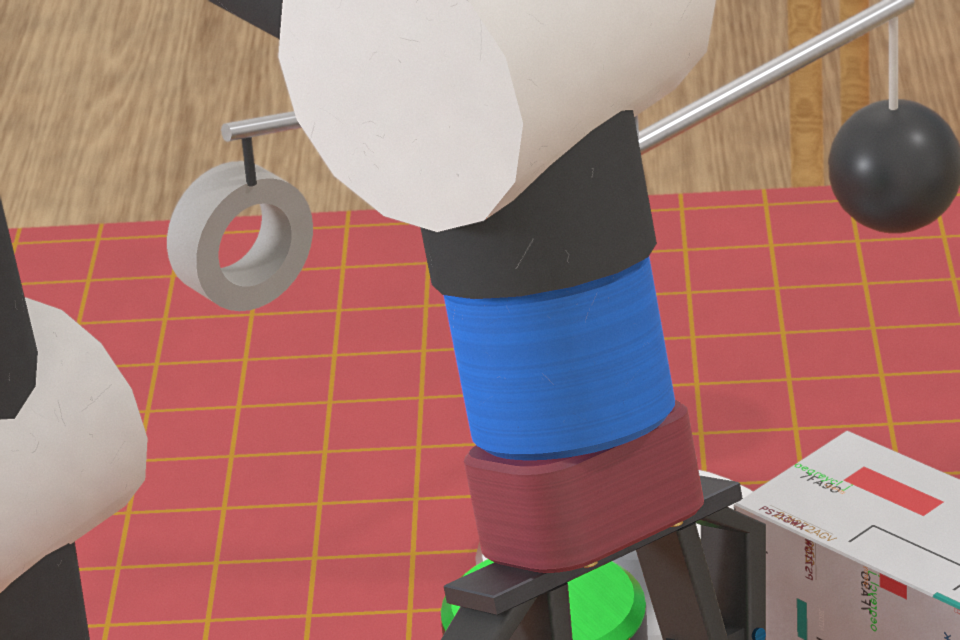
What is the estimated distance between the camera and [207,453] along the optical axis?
148.4cm

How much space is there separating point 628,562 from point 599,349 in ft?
1.505

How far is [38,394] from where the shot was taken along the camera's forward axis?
1.101 m

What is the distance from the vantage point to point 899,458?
4.260 ft

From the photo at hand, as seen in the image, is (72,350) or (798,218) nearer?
(72,350)

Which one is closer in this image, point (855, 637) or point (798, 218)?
point (855, 637)

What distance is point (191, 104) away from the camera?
135.25 inches

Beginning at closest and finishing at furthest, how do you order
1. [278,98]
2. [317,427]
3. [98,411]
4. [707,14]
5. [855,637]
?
1. [707,14]
2. [98,411]
3. [855,637]
4. [317,427]
5. [278,98]

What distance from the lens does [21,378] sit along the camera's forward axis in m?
1.094

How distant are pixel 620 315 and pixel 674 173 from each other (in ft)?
7.625

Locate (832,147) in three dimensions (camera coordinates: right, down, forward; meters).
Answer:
(0.148, -0.073, 1.381)

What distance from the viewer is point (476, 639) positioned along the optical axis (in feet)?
3.039

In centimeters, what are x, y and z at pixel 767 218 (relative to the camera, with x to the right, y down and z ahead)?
(14.4, -5.1, 164.0)

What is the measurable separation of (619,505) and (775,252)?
0.690m

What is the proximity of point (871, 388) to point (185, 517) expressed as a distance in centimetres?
31.8

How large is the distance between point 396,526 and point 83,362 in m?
0.331

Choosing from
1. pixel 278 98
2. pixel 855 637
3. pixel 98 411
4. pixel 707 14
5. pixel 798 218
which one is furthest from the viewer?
pixel 278 98

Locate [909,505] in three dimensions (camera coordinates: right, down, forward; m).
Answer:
(0.166, 0.072, 1.269)

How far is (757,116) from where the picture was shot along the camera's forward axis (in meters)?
3.326

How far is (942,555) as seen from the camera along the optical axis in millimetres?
1239

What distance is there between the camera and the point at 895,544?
124.7cm

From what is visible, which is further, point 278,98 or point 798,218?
point 278,98

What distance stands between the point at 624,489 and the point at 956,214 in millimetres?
731
